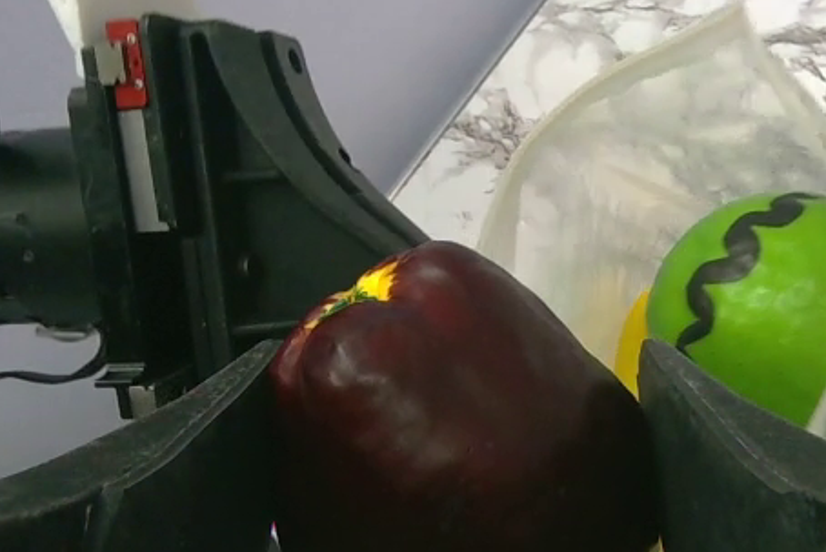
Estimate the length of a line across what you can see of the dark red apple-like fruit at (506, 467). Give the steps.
Real span ≈ 6.3 cm
Endpoints: (277, 479), (651, 460)
Apparent span = √((651 − 277)² + (479 − 460)²) = 374 px
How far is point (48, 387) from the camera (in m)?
0.548
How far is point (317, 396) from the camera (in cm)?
11.1
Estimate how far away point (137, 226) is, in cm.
16.9
